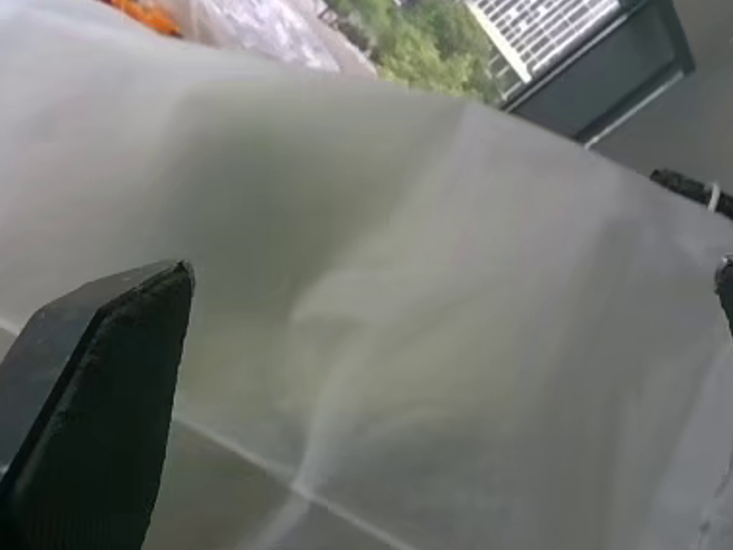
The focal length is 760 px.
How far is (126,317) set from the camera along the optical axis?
0.080 meters

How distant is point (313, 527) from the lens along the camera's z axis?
16.1cm

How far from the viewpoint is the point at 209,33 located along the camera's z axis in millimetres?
365

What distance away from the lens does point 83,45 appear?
0.220 meters

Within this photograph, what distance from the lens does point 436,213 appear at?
20.0cm

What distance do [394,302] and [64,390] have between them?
122mm

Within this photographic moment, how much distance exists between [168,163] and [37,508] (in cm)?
14.2

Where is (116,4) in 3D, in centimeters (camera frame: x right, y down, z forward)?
(-10.5, -11.4, 32.2)

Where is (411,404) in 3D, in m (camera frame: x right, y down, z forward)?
(0.010, 0.028, 0.169)

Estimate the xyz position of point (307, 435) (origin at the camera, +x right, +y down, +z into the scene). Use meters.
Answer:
(-0.012, 0.034, 0.167)

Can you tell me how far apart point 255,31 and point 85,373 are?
14.99 inches

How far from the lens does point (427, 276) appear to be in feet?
0.619

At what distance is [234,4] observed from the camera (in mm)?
415

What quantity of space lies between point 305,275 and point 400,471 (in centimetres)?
5.4

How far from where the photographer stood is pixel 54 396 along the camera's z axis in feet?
0.218

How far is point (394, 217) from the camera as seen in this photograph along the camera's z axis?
0.658ft
